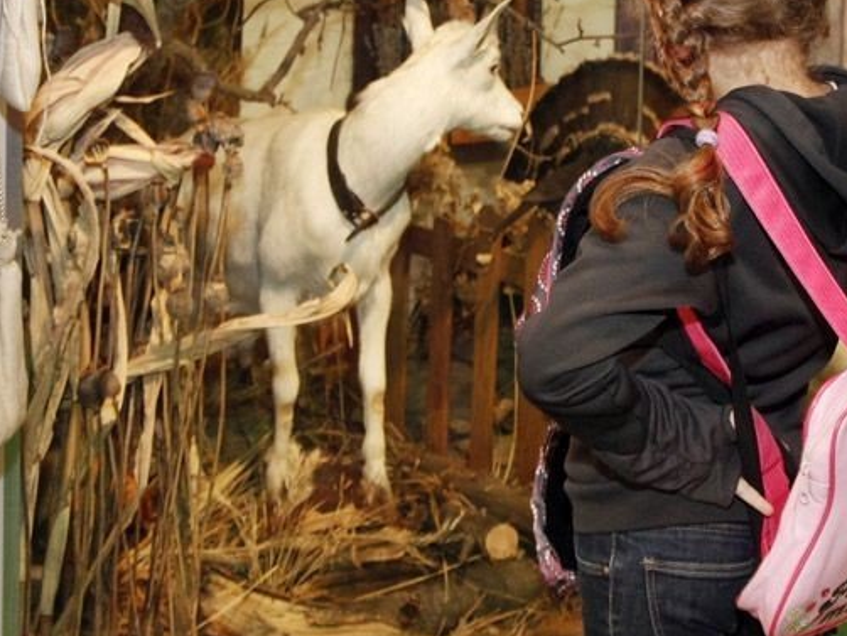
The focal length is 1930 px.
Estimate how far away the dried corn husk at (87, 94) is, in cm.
247.1
